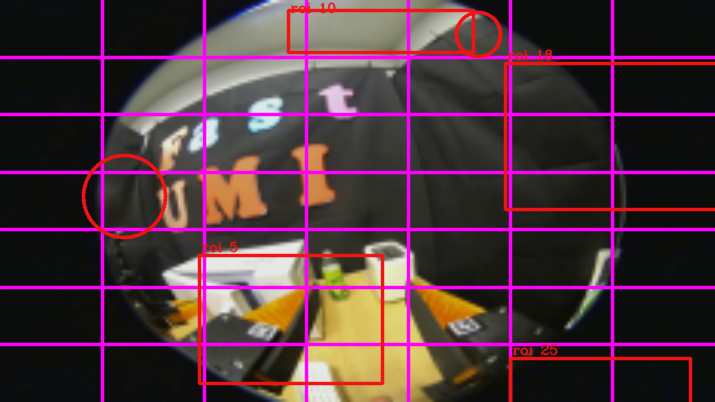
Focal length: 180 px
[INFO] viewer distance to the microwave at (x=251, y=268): 32.4 centimetres
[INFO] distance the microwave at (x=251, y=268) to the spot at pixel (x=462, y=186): 90.2 centimetres
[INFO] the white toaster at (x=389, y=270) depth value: 47.0 centimetres
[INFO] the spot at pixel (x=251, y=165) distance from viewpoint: 73.0 centimetres
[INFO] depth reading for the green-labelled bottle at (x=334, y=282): 52.7 centimetres
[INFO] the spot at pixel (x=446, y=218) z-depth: 89.5 centimetres
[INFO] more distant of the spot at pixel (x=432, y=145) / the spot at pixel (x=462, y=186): The spot at pixel (x=432, y=145)
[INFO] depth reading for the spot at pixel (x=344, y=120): 86.7 centimetres
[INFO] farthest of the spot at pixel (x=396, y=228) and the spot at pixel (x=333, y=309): The spot at pixel (x=396, y=228)
